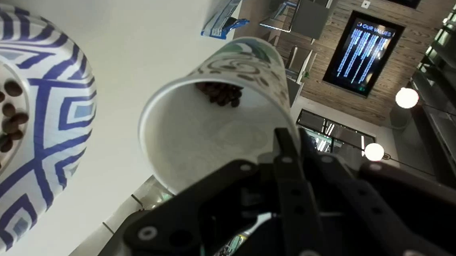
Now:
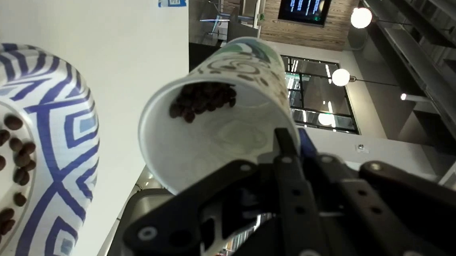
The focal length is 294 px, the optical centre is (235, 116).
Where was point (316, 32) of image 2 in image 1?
[358, 101]
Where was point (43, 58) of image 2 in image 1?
[50, 31]
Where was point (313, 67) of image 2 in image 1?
[348, 135]
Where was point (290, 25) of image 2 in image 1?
[333, 88]
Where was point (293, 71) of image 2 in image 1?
[327, 133]
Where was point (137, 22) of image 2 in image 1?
[175, 42]
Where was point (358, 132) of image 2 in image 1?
hidden
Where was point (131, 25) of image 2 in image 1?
[168, 43]
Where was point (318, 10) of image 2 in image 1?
[365, 81]
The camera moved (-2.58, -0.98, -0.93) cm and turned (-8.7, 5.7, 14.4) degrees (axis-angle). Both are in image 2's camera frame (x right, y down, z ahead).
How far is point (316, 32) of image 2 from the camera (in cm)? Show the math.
Match in image 1: (358, 101)
Lens distortion: small
Without the rotation = (358, 101) rotated by (8.7, -5.7, -14.4) degrees = (315, 31)
Disparity in x = 315 - 316 = -1 px, too small to triangulate
Estimated depth: about 538.2 cm
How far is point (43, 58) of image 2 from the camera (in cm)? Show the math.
Match in image 1: (50, 31)
Lens distortion: small
Without the rotation = (50, 31) rotated by (8.7, -5.7, -14.4) degrees = (-28, 32)
Disparity in x = -28 - 43 = -71 px
Pixels from centre = -28 - 235 = -263 px
Depth = (focal length * move right - pixels from centre * move ahead) / disparity = (294 * (-2.58) - (-263) * (-0.93)) / (-71) = (-758.52 - 244.59) / (-71) = -1003.11 / (-71) = 14.1 cm
